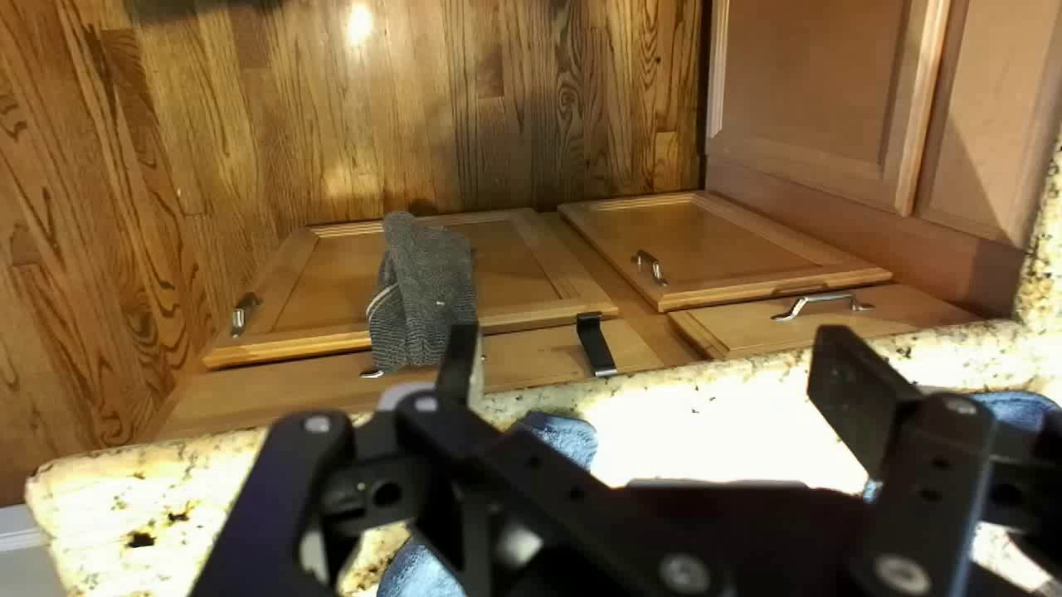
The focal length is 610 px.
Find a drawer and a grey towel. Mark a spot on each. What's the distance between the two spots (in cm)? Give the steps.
Drawer: at (732, 330), depth: about 67.7 cm
Grey towel: at (426, 287), depth: about 69.5 cm
Gap across the image: about 34.7 cm
Depth gap = 69.5 - 67.7 = 1.8 cm
Distance = sqrt(gap across the image^2 + depth gap^2) = sqrt(34.7^2 + 1.8^2) = 34.7 cm
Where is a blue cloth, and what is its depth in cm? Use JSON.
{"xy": [562, 428], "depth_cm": 50.1}
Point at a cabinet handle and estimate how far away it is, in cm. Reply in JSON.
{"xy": [857, 305], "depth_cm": 71.0}
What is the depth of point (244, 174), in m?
1.287
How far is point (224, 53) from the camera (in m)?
1.203
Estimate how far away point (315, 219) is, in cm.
134.5
